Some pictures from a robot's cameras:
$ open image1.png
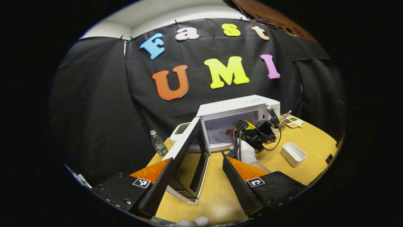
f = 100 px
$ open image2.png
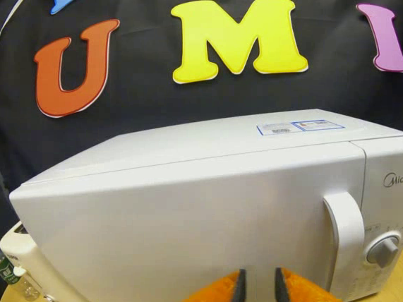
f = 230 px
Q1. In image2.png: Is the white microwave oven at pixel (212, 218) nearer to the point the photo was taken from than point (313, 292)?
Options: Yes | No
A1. No

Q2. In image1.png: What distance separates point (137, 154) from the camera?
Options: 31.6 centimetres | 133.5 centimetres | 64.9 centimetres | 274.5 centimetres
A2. 64.9 centimetres

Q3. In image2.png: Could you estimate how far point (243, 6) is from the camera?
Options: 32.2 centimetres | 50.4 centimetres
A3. 50.4 centimetres

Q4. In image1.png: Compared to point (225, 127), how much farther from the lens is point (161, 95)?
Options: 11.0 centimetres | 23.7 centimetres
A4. 11.0 centimetres

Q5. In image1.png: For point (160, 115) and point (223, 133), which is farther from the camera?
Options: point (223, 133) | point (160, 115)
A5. point (160, 115)

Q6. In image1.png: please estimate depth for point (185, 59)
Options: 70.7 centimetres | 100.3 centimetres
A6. 70.7 centimetres

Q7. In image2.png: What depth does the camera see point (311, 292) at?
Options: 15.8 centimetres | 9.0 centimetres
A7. 9.0 centimetres

